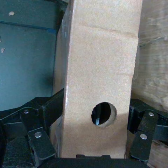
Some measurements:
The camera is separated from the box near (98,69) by 116 millimeters.
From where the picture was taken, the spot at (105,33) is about 115 millimeters away.
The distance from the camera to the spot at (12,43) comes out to 226 millimeters.
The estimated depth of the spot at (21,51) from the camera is 233 millimeters.
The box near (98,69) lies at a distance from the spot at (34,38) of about 162 millimeters.
